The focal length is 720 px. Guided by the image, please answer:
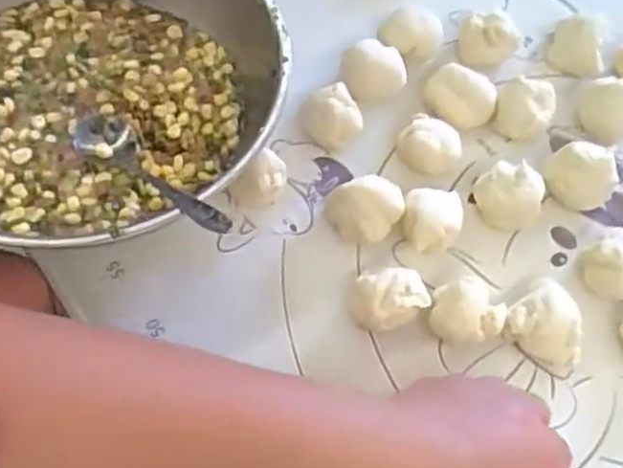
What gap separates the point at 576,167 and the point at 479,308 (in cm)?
13.1

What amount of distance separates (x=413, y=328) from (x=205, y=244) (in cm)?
14.7

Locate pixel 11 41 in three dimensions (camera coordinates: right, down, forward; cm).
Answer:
(-21.1, -13.6, 50.2)

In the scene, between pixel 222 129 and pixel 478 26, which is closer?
pixel 222 129

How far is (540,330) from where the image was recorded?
17.39 inches

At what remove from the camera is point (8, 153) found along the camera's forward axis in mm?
451

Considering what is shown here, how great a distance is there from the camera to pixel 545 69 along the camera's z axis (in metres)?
0.575

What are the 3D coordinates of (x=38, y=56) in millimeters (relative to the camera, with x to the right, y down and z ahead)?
(-189, -122, 493)

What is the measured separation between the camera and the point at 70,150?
0.453 metres

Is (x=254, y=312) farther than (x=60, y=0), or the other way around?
(x=60, y=0)

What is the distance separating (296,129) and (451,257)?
14.3 cm

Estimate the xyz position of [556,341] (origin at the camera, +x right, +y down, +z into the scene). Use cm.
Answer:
(14.8, 6.5, 44.2)

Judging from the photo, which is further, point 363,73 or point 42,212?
point 363,73

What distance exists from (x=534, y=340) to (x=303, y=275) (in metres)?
0.150

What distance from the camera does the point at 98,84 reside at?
0.488 m

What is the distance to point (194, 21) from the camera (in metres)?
0.547

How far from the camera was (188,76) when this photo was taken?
1.649 feet

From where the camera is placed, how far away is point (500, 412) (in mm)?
351

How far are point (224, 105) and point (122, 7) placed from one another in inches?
4.91

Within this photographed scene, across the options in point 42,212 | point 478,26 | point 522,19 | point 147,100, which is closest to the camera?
point 42,212

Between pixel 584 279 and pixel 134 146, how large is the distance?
0.308m

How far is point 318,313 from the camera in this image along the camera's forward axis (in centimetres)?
46.2

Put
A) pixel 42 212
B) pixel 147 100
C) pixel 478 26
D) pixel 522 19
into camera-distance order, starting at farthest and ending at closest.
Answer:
1. pixel 522 19
2. pixel 478 26
3. pixel 147 100
4. pixel 42 212
